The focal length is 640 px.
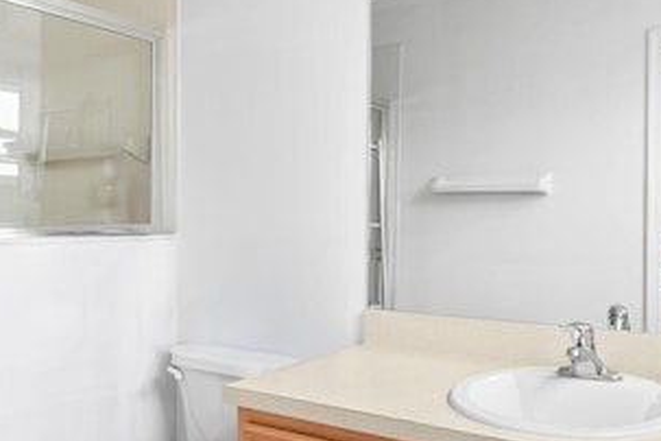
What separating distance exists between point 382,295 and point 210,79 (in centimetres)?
104

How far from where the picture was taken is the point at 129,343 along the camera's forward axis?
2.32 m

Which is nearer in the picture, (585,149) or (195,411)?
(585,149)

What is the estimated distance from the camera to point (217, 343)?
2.35m

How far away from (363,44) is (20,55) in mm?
1108

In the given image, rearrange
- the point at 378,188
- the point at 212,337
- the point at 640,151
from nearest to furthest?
the point at 640,151 < the point at 378,188 < the point at 212,337

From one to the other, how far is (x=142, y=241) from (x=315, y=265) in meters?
0.67

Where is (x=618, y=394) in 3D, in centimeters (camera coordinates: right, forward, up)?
(64, 133, -38)

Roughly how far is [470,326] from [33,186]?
1.49 m

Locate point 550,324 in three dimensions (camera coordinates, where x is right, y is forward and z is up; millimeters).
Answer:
(579, 1600, -271)

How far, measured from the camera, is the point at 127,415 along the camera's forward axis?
7.52 feet

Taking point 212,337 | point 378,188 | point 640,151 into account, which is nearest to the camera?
point 640,151

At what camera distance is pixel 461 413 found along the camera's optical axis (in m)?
1.23

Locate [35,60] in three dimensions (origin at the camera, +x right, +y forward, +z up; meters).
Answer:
(-0.94, 2.27, 0.52)

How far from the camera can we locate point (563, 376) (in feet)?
4.63

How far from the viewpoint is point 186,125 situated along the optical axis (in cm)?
247

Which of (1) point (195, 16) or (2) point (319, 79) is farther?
(1) point (195, 16)

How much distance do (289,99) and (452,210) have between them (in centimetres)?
70

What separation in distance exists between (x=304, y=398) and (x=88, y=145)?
146cm

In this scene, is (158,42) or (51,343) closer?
(51,343)

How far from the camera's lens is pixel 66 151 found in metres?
2.39

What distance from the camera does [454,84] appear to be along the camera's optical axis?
1.79m

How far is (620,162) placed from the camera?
150 cm
